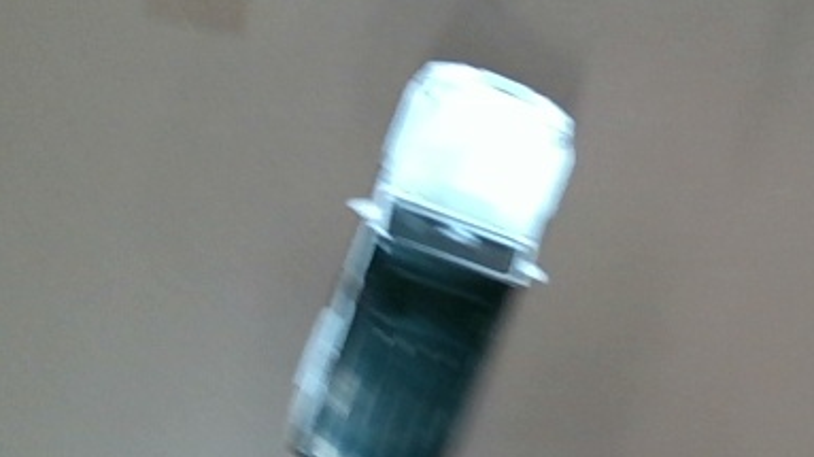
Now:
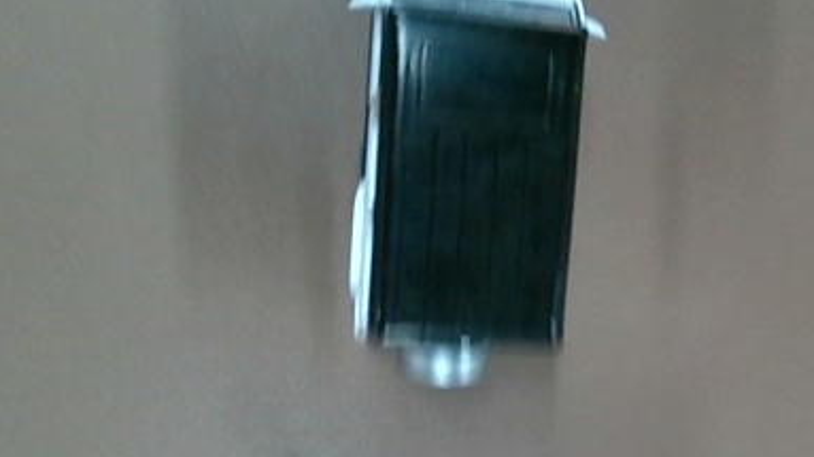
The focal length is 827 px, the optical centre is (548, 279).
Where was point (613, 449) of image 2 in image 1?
out of view
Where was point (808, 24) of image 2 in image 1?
out of view
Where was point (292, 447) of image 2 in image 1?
out of view
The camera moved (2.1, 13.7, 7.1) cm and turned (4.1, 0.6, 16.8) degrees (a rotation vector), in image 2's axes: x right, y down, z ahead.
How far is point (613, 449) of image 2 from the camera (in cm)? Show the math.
In image 1: out of view, so can't triangulate
Depth ≈ 23.8 cm
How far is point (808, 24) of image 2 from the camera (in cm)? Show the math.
In image 1: out of view, so can't triangulate
Depth ≈ 23.2 cm
